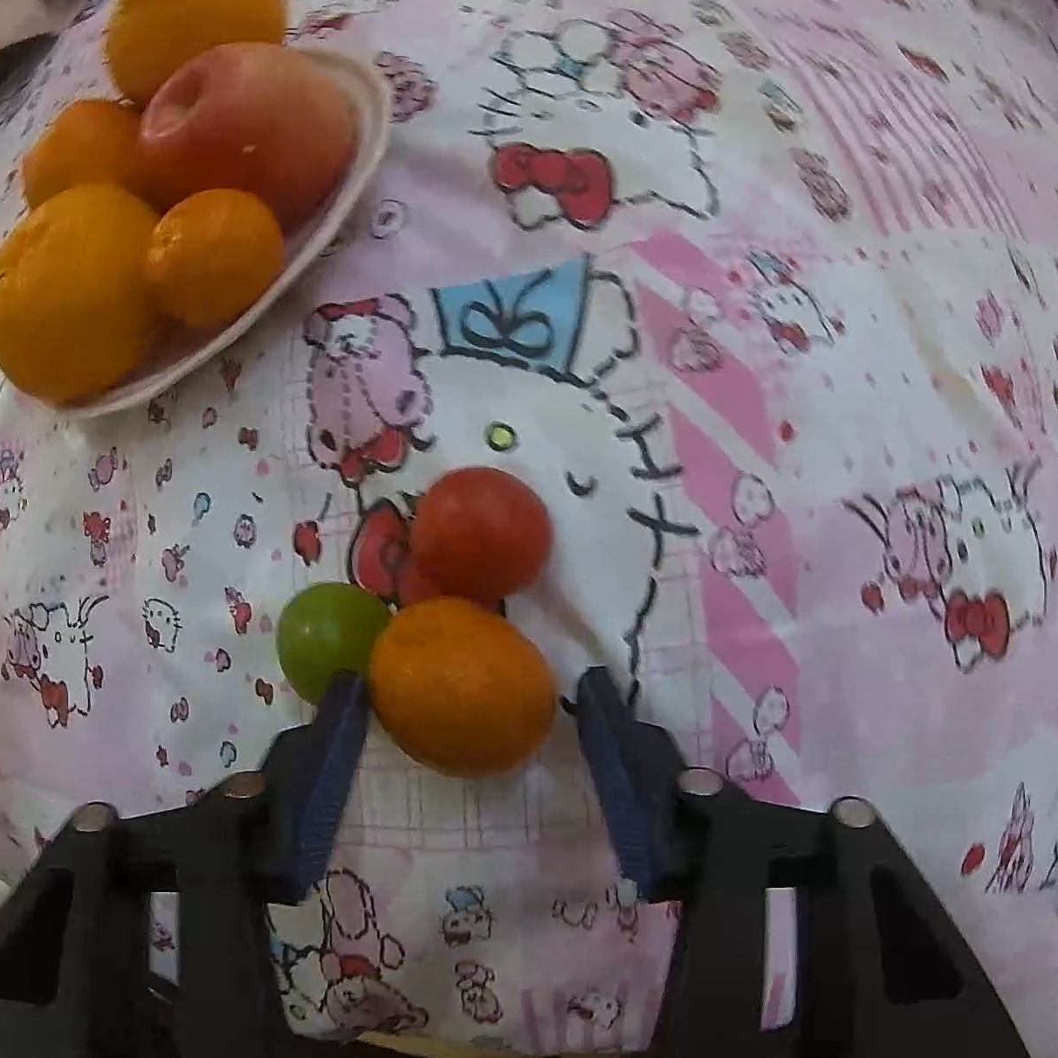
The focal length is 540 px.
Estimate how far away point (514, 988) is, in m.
0.122
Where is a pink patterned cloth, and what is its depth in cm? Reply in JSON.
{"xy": [806, 278], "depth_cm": 12.5}
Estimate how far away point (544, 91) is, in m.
0.152
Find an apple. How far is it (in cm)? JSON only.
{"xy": [248, 116], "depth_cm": 11.7}
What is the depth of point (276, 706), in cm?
15.3
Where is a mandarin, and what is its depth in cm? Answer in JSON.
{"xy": [461, 688], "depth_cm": 10.5}
